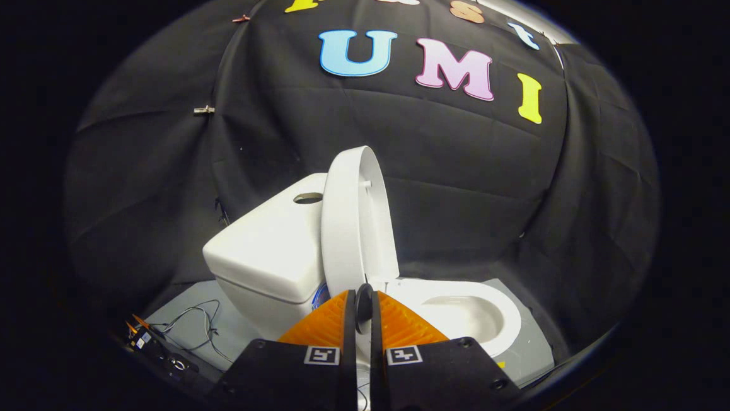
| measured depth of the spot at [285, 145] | 32.7 inches |
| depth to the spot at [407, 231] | 40.1 inches |
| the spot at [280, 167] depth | 35.0 inches |
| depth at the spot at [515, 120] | 26.3 inches |
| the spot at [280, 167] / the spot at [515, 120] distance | 45.6 inches |
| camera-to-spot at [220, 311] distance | 24.8 inches |
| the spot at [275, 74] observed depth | 26.0 inches |
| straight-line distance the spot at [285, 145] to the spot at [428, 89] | 26.9 inches |
